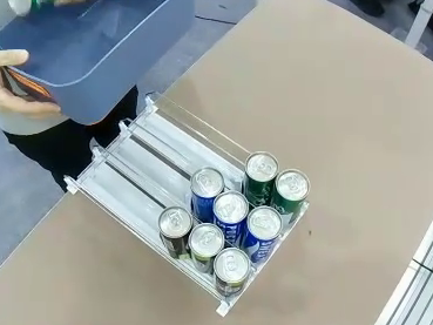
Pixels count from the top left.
need distance the matte brown table located at (347, 81) to the spot at pixel (430, 31)
183.5 cm.
depth of the dispenser located at (149, 152)
80.6 cm.
Which one is farther, camera-wise: the matte brown table located at (347, 81) or the spot at pixel (20, 263)?
The matte brown table located at (347, 81).
Any idea how far the spot at pixel (212, 0) is from the dispenser located at (149, 152)?
182.6 cm.
